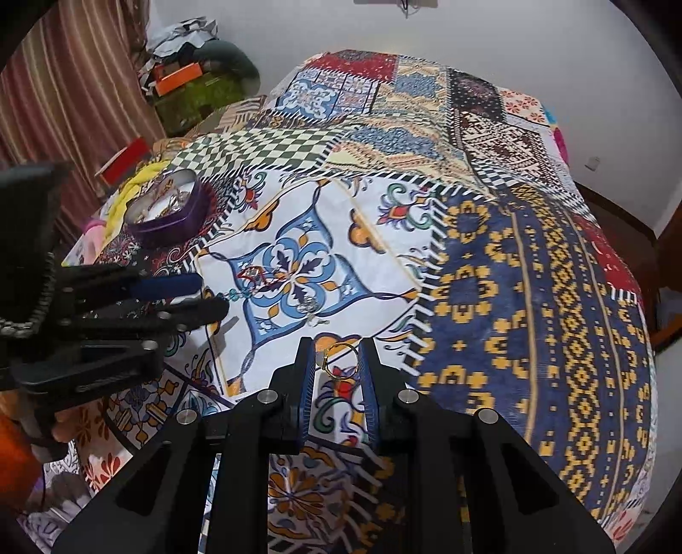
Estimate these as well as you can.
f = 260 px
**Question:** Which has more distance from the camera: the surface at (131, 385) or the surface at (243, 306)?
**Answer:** surface at (243, 306)

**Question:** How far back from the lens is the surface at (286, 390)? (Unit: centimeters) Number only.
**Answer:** 8

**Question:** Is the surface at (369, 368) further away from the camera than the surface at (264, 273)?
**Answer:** no

